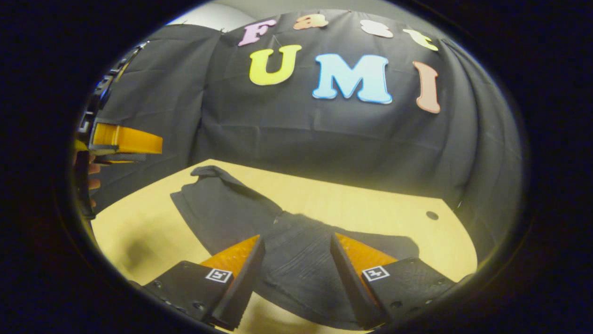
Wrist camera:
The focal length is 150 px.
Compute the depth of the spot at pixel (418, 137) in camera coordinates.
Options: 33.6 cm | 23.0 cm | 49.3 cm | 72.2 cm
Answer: 49.3 cm
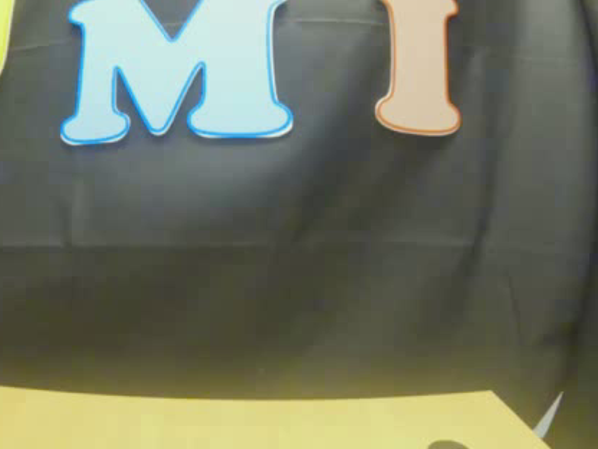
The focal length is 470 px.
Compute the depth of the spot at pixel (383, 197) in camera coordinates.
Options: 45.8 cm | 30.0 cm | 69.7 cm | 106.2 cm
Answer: 69.7 cm
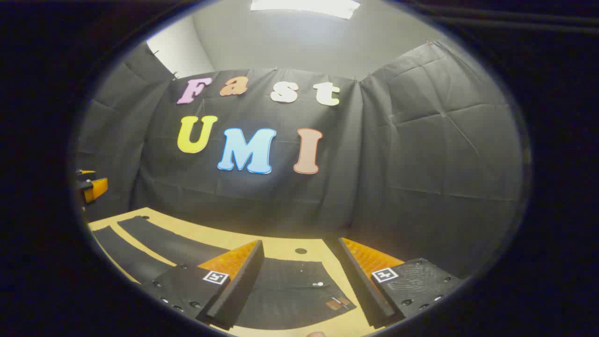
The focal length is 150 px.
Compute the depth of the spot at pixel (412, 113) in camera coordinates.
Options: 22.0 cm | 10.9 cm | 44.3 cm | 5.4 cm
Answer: 44.3 cm
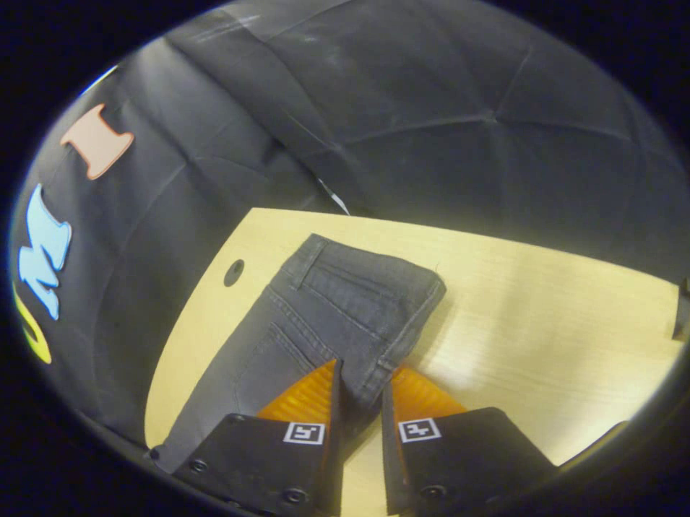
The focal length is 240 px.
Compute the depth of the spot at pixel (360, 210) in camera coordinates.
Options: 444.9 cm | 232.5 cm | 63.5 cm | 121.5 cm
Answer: 63.5 cm
